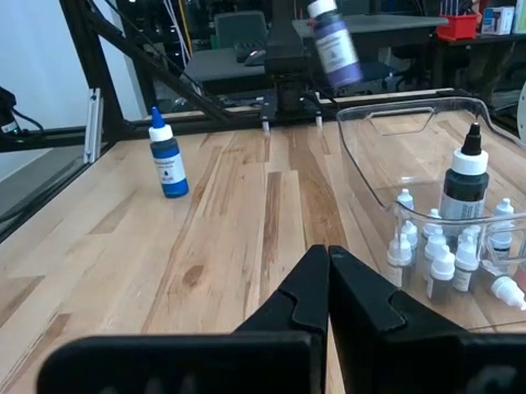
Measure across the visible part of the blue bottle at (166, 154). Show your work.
Physical size ≈ 11.9 cm
Endpoints: (153, 107), (178, 196)
Size in pixels = √((178 − 153)² + (196 − 107)²) = 92 px
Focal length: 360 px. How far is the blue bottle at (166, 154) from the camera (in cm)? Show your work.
Distance = focal length × physical size ÷ size in pixels = 360 × 11.9 ÷ 92 = 46.6 cm
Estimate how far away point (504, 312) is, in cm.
27.3
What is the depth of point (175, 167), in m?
0.471
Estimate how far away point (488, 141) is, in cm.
57.6
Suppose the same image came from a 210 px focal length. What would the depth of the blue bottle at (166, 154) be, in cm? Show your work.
Distance = focal length × physical size ÷ size in pixels = 210 × 11.9 ÷ 92 = 27.2 cm
